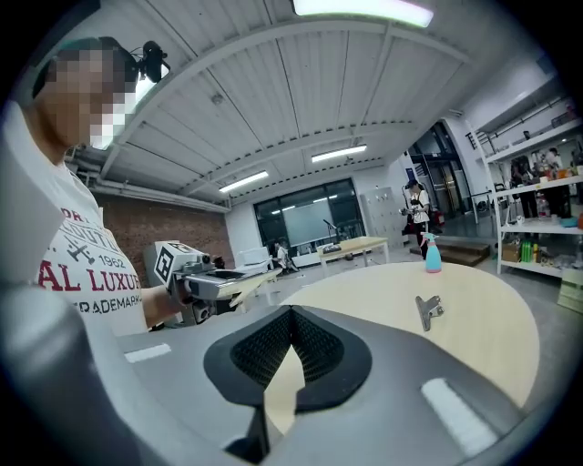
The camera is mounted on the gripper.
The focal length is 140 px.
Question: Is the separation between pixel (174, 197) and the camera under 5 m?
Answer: yes

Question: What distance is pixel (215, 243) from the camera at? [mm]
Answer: 3633 mm

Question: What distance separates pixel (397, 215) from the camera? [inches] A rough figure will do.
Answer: 129 in

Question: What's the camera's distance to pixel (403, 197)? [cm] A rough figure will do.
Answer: 357 cm

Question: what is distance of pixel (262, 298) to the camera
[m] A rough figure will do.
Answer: 2.48 m

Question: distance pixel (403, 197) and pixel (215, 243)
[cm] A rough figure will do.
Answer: 585 cm

